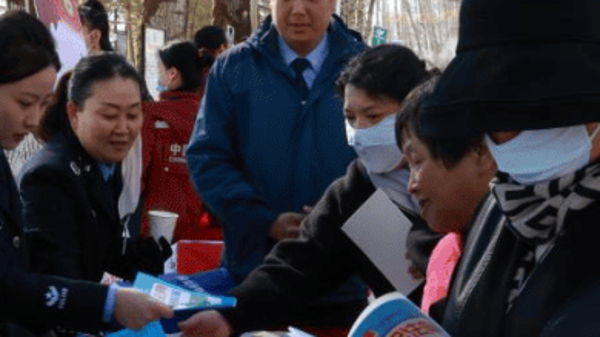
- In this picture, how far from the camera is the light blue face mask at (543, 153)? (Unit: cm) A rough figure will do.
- Approximately 169 cm
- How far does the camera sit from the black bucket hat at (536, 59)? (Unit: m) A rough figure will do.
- Approximately 1.65 m
